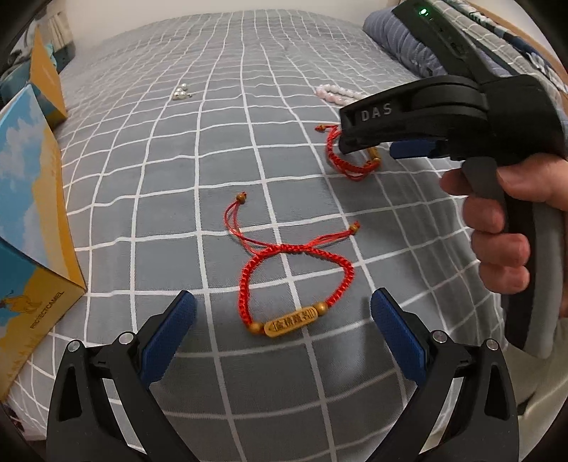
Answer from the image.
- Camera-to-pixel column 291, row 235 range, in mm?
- About 140 millimeters.
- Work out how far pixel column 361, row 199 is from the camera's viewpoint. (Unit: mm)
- 161 millimeters.
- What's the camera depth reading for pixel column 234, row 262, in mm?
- Pixel column 234, row 262 sits about 126 millimeters away.
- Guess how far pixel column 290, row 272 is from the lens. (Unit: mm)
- It's roughly 128 millimeters from the lens.
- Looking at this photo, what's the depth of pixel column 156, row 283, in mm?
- 114 millimeters, roughly.
